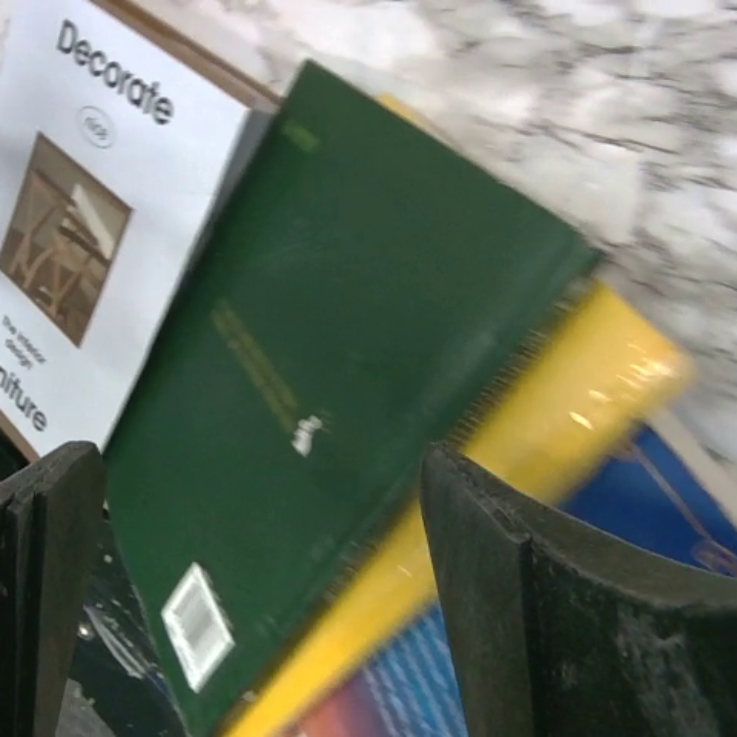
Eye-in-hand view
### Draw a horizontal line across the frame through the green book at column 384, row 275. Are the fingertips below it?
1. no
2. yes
2

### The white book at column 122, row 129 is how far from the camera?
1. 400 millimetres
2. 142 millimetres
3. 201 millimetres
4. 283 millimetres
4

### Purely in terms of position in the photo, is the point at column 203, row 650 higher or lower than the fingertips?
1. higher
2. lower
2

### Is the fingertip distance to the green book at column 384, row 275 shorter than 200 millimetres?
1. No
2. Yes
2

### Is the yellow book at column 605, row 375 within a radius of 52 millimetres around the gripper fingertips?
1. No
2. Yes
1

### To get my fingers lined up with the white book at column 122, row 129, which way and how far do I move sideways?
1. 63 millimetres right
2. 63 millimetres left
2

